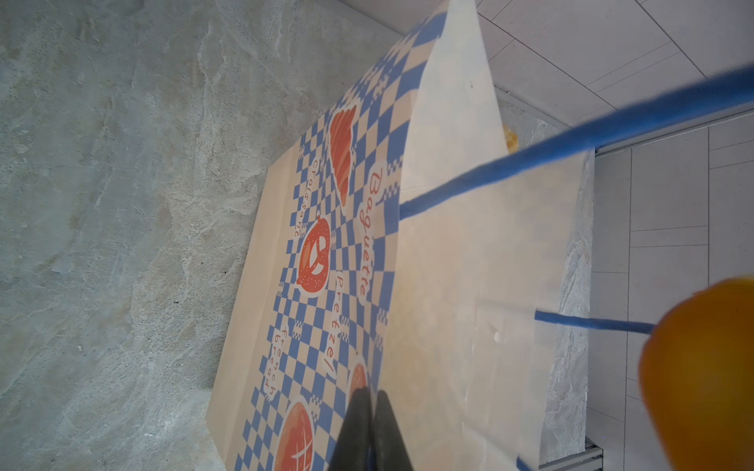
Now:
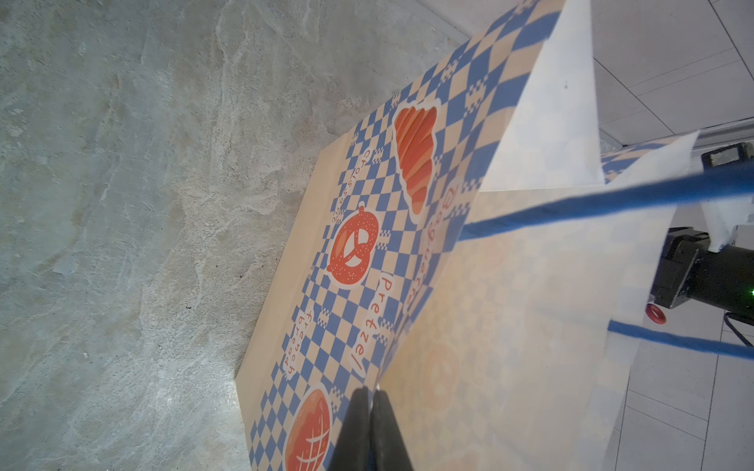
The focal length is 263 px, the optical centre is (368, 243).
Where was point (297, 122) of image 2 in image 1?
[273, 131]
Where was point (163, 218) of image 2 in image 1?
[151, 220]
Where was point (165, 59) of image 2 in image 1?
[153, 82]
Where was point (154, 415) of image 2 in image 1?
[144, 406]
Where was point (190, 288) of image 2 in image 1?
[177, 284]
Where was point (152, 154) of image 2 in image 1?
[142, 164]
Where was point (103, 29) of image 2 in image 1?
[99, 61]
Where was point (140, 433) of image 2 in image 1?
[131, 424]
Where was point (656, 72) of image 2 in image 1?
[607, 69]
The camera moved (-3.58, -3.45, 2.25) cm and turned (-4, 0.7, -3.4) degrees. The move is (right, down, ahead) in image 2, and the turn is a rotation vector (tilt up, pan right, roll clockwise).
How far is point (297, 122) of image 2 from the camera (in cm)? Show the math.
In image 1: (273, 131)
Lens distortion: small, but non-square pixels can throw off triangulation
Estimated depth ≈ 30.8 cm
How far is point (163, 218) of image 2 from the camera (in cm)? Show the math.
In image 1: (151, 220)
Lens distortion: small
With the camera's turn undone = (151, 220) rotated by (4, -0.7, 3.4) degrees = (146, 188)
Disparity in y = 188 − 218 = -30 px
Pixels from centre = 188 − 243 = -55 px
Depth = (focal length × move down − pixels from centre × move ahead) / disparity = (263 × (-3.45) − (-55) × 2.25) / (-30) = (-907.35 − (-123.75)) / (-30) = -783.6 / (-30) = 26.1 cm
